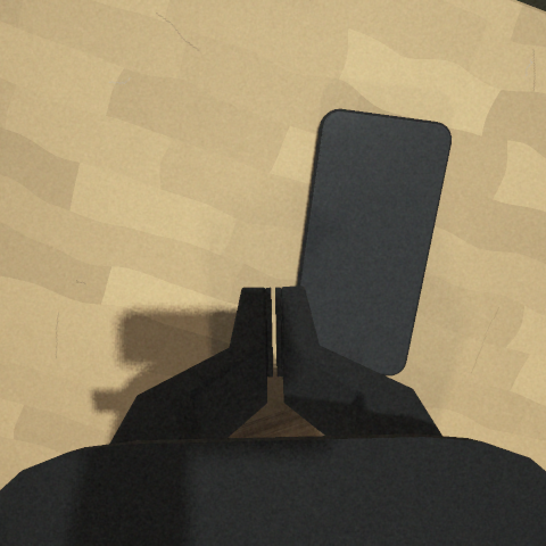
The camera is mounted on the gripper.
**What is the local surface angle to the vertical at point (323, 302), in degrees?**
90

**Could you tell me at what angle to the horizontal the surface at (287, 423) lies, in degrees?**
90

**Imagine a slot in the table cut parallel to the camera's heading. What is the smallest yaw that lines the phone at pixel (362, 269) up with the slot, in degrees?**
8

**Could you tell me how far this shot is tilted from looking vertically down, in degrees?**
14

